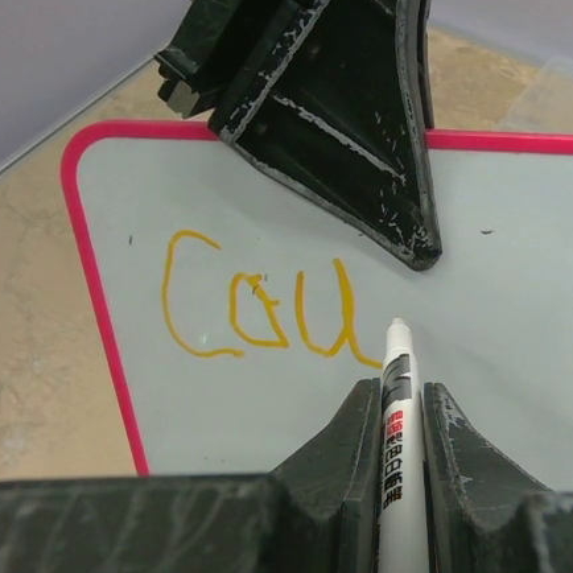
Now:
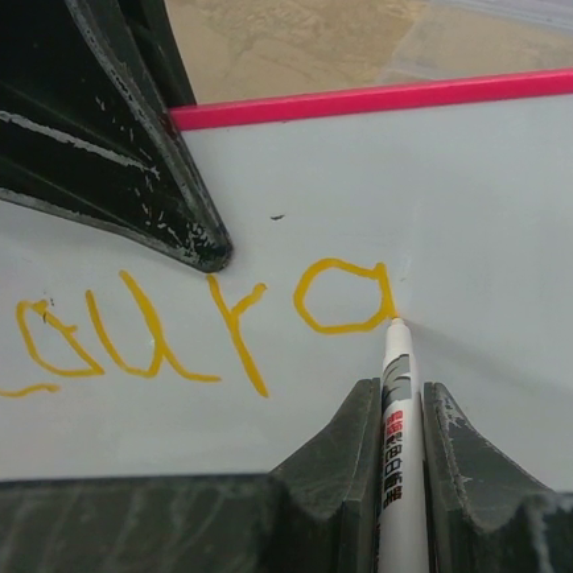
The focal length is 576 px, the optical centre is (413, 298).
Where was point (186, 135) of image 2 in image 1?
[431, 153]
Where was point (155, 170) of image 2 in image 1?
[403, 178]
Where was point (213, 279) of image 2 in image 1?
[414, 277]
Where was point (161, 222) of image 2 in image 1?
[392, 221]
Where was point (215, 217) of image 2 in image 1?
[436, 224]
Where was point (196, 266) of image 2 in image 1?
[408, 263]
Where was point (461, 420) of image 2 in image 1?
on the gripper
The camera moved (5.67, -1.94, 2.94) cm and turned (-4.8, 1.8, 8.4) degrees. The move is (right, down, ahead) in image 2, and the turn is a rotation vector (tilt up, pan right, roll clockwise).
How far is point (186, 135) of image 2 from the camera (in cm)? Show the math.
Match in image 1: (431, 153)
Lens distortion: small
With the camera's turn undone = (431, 153) rotated by (4.8, -1.8, -8.4) degrees = (388, 101)
Shift in x = 388 - 186 = 202 px
Pixels from centre = 388 - 413 = -25 px
Depth = (focal length × move right - pixels from centre × move ahead) / shift = (576 × 5.67 - (-25) × 2.94) / 202 = (3265.92 - (-73.5)) / 202 = 3339.42 / 202 = 16.5 cm
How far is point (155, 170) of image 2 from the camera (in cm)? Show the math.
Match in image 1: (403, 178)
Lens distortion: small
With the camera's turn undone = (403, 178) rotated by (4.8, -1.8, -8.4) degrees = (363, 131)
Shift in x = 363 - 155 = 208 px
Pixels from centre = 363 - 413 = -50 px
Depth = (focal length × move right - pixels from centre × move ahead) / shift = (576 × 5.67 - (-50) × 2.94) / 208 = (3265.92 - (-147)) / 208 = 3412.92 / 208 = 16.4 cm
